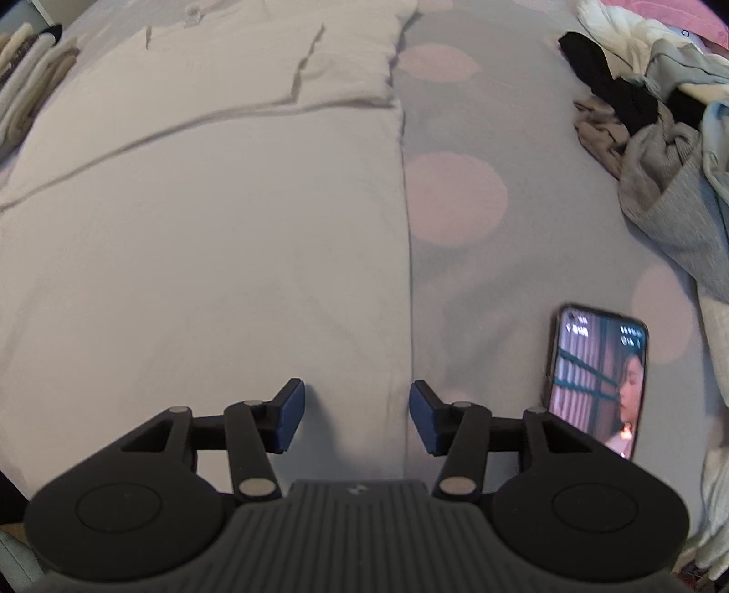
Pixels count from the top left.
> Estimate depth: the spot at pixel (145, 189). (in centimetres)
Maybe 21.6cm.
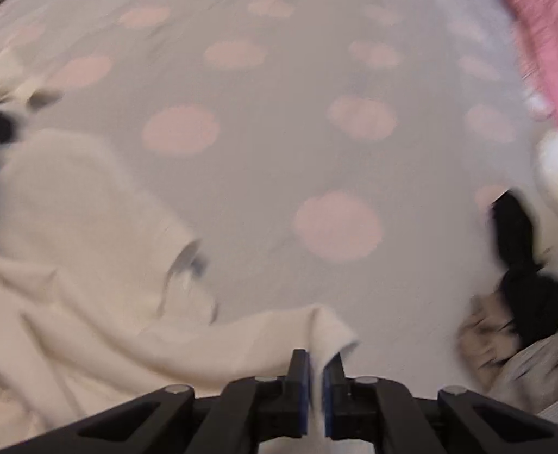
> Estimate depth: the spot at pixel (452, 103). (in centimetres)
Maybe 46.3cm.
